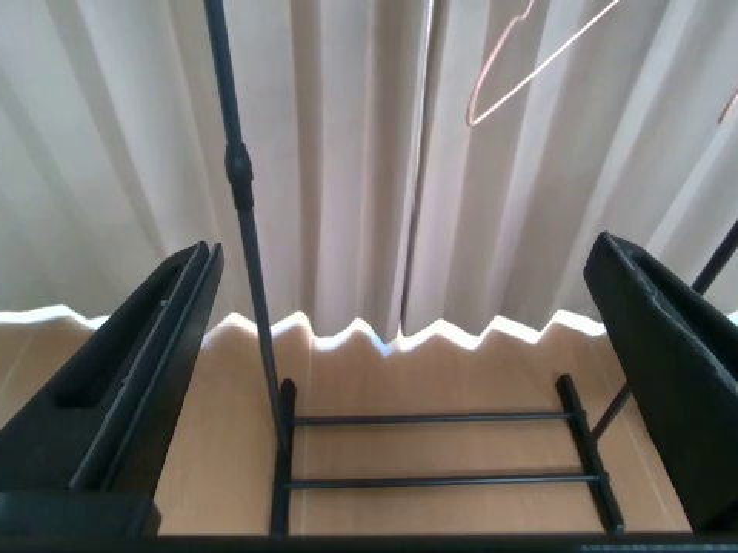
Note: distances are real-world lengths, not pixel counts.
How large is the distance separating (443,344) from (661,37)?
92.4 centimetres

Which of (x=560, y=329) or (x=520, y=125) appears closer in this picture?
(x=520, y=125)

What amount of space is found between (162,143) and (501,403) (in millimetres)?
1054

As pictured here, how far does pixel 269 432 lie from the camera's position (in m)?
1.29

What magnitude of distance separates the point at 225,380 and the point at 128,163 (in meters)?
0.64

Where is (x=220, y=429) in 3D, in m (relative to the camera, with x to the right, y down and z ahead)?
(-0.382, 0.393, 1.292)

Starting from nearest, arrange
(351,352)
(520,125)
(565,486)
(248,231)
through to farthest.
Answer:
(248,231)
(520,125)
(565,486)
(351,352)

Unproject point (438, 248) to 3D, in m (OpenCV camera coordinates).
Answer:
(0.173, -0.072, 1.258)

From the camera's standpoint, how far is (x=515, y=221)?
1.24 metres

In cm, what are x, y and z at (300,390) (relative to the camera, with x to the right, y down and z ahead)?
(-18.7, 31.2, 137.7)

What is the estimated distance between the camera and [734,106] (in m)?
1.01

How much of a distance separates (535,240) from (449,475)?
627 millimetres

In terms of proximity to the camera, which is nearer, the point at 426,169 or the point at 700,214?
the point at 426,169

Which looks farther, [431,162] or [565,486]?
[565,486]

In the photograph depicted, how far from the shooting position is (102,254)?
126.6 cm

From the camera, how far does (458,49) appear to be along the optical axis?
91.5 centimetres

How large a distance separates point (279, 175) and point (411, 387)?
68.3 centimetres

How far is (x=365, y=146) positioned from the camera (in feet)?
3.50

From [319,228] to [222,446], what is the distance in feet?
1.98

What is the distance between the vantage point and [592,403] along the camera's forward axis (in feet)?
4.50

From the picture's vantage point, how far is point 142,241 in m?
1.23

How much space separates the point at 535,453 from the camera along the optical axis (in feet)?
4.16

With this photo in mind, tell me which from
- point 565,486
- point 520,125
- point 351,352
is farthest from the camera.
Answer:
point 351,352
